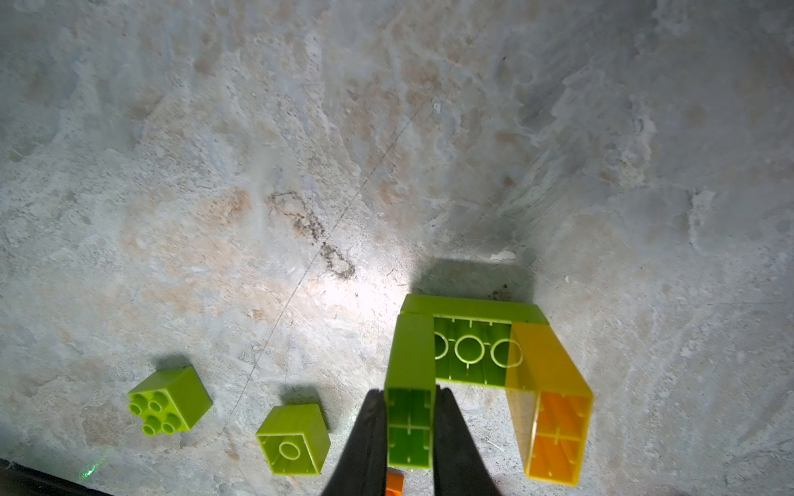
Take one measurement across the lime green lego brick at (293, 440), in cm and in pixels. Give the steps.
True size ≈ 4.0 cm
Edge pixels: (259, 442), (329, 438)
Size in pixels = √((329 - 259)² + (442 - 438)²) = 70 px
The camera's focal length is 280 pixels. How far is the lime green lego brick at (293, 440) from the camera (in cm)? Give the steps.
Distance = focal length × true size / size in pixels = 280 × 4.0 / 70 = 16.0 cm
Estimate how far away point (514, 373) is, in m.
0.108
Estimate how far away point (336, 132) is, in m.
0.125
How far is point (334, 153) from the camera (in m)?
0.127
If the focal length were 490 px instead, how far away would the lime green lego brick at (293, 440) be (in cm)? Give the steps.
Distance = focal length × true size / size in pixels = 490 × 4.0 / 70 = 28.0 cm
